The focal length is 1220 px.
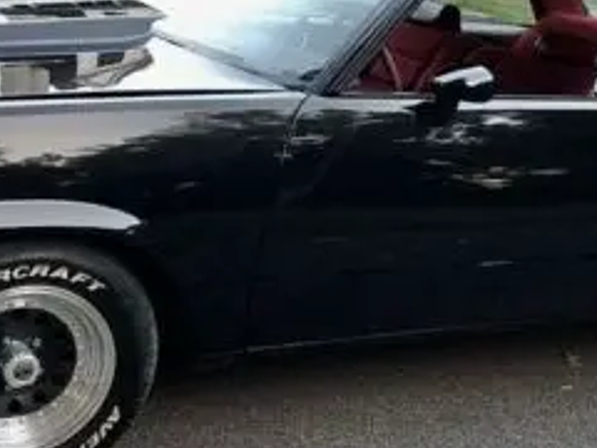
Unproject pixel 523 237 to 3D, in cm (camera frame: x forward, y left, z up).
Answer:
(370, -68, -4)

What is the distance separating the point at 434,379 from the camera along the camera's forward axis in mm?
4190

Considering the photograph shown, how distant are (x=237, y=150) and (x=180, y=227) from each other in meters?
0.25

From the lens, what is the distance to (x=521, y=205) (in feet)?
12.0

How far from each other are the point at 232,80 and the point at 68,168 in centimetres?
61

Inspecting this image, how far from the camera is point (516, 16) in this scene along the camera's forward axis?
16.7 feet

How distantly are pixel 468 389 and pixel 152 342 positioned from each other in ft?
4.49

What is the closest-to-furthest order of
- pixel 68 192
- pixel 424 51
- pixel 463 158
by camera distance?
pixel 68 192, pixel 463 158, pixel 424 51

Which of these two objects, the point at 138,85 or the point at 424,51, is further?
the point at 424,51

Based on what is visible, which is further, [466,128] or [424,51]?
[424,51]

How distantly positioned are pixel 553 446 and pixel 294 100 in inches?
55.2

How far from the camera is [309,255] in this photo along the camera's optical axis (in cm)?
334

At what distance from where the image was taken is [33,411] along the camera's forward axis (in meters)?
3.16

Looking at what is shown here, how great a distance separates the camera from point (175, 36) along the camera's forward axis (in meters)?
3.76

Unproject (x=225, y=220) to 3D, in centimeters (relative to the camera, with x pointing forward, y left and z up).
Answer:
(318, 19, 1)

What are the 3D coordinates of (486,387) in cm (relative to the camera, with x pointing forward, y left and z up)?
(419, -64, -56)

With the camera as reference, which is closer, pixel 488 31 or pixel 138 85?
pixel 138 85

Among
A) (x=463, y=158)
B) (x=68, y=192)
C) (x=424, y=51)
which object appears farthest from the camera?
(x=424, y=51)

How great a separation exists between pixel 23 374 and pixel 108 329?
0.24 metres

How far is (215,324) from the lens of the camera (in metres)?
3.29

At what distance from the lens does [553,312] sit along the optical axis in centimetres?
392

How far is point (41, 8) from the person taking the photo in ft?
12.5

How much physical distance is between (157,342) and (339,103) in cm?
81
